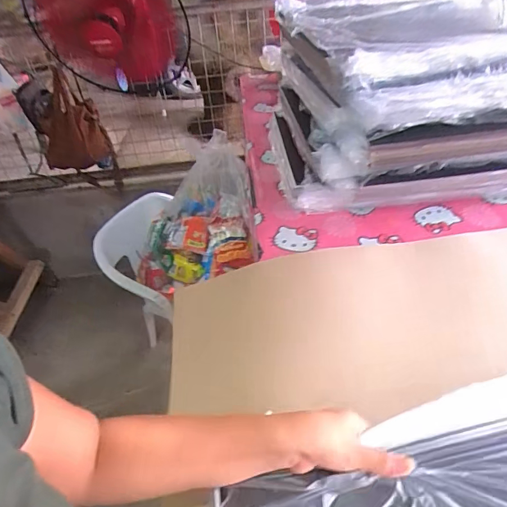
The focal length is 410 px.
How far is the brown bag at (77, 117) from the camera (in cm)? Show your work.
Edges: (57, 67), (52, 169)
Actual size ≈ 39.1 cm
Apparent size = sqrt((57 - 52)^2 + (169 - 67)^2) = 102 px
Distance = focal length * actual size / apparent size = 410 * 39.1 / 102 = 157.2 cm
